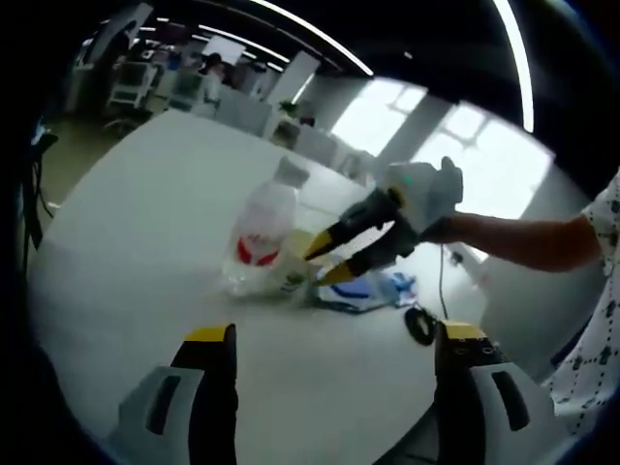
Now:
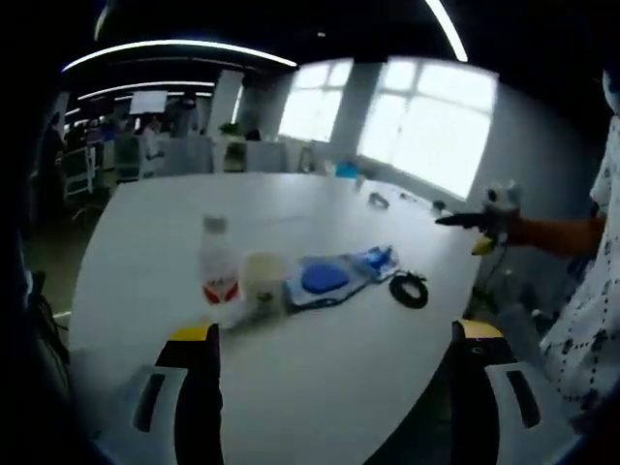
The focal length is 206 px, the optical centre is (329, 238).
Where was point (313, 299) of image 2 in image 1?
[337, 300]
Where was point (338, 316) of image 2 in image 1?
[354, 325]
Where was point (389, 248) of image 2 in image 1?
[413, 279]
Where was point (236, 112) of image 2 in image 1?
[299, 95]
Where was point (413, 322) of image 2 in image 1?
[417, 356]
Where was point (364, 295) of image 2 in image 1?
[381, 315]
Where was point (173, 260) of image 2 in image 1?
[201, 200]
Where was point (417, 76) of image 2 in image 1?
[480, 128]
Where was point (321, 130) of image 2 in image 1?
[373, 144]
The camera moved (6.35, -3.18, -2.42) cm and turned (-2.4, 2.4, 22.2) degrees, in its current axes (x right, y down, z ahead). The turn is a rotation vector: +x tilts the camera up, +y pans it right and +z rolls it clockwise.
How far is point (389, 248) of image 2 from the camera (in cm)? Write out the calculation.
Same point in image 1: (413, 279)
Lens distortion: too large to triangulate
Estimated depth ≈ 56.8 cm
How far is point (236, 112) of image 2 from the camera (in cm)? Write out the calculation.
Same point in image 1: (299, 95)
Lens distortion: too large to triangulate
Estimated depth ≈ 461.3 cm
